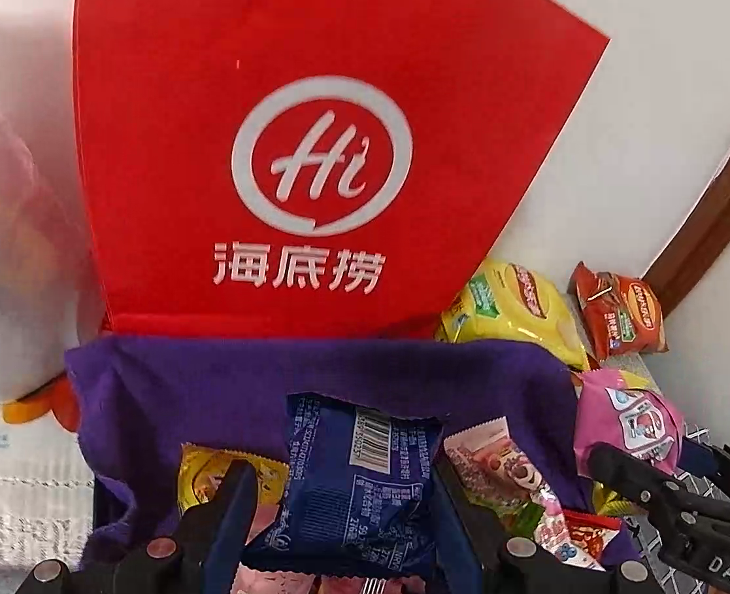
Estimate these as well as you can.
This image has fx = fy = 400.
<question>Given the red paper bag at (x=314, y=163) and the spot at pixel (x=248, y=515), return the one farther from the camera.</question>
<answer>It would be the red paper bag at (x=314, y=163).</answer>
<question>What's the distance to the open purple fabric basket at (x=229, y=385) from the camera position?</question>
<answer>23.5 cm, roughly.</answer>
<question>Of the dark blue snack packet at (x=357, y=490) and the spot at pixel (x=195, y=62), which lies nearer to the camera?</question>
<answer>The dark blue snack packet at (x=357, y=490), by the look of it.</answer>
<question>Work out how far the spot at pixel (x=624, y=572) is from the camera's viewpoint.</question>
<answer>Its depth is about 5.5 cm.</answer>
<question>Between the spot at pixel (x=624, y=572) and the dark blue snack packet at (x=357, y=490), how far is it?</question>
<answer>Around 7.1 cm.</answer>
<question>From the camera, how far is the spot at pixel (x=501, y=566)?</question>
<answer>About 6.5 cm from the camera.</answer>
